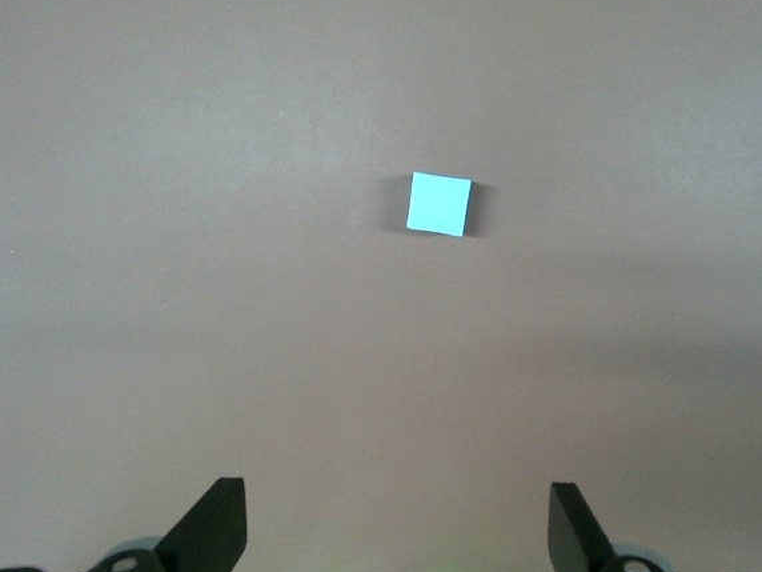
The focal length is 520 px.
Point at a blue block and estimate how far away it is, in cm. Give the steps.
Location: (440, 198)
Opposite edges: (411, 200), (466, 208)
Size in pixels = √((466 − 411)² + (208 − 200)²) = 56 px
Real size ≈ 5.8 cm
Depth = focal length × real size ÷ size in pixels = 520 × 5.8 ÷ 56 = 53.9 cm
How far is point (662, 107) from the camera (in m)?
0.56
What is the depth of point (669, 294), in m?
0.60
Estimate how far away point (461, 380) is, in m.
0.64
